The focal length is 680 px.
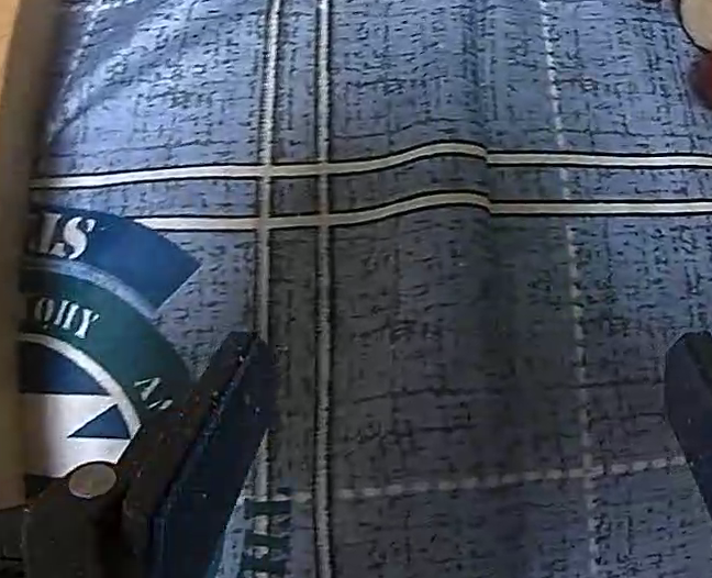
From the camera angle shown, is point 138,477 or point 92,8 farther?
point 92,8

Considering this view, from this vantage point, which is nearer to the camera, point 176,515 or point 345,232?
point 176,515

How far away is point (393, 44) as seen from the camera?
0.19m

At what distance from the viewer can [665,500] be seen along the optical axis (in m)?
0.15

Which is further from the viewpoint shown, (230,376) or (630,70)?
(630,70)

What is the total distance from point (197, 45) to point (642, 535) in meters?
0.18

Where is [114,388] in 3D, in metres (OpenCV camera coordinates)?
(-0.062, 0.027, 0.166)

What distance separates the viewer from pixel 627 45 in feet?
0.62

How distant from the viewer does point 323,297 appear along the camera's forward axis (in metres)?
0.17

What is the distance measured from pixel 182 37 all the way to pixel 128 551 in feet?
0.49

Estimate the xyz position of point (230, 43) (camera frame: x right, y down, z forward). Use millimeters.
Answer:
(-39, -72, 191)

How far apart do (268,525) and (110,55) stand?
13.5 cm

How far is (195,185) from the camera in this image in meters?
0.18

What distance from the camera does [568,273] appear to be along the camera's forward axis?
6.78 inches

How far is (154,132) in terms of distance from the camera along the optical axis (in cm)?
18.5

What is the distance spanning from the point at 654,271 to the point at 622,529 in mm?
70

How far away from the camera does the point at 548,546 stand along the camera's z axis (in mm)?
154

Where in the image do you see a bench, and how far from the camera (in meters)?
(430, 37), 0.189 meters
